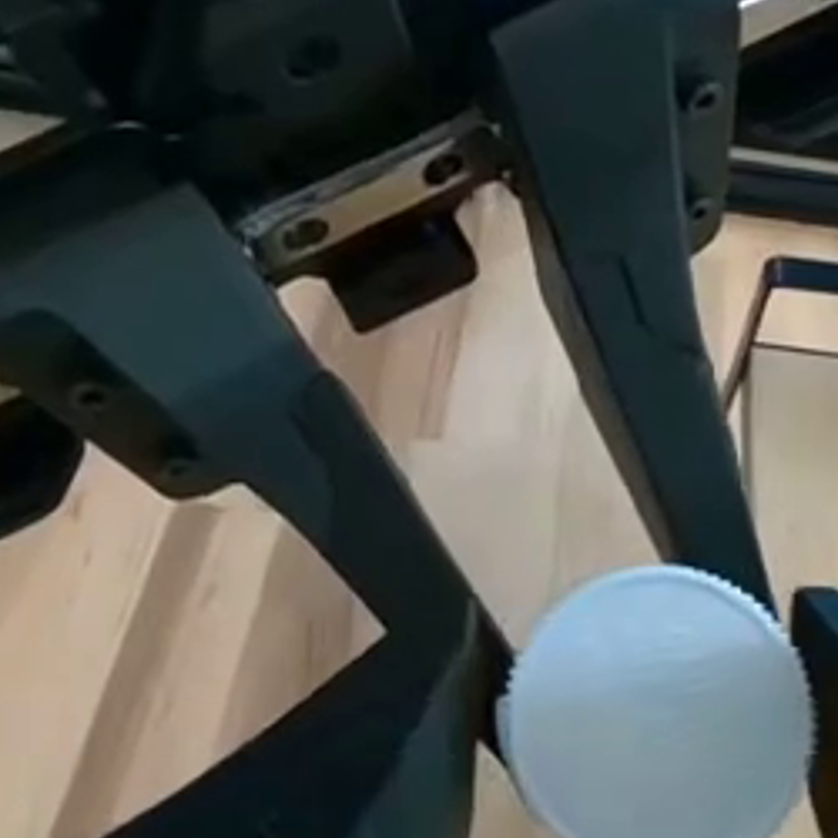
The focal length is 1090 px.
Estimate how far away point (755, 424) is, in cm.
30.1
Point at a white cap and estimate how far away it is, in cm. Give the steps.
Position in the image: (655, 719)
Edge pixels: (553, 831), (768, 615)
Apparent size = √((768 - 553)² + (831 - 615)²) = 305 px
Actual size ≈ 2.6 cm
Distance from the camera = focal length · actual size / apparent size = 1090 · 2.6 / 305 = 9.3 cm
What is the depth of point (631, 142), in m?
0.125
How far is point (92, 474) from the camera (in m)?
0.444
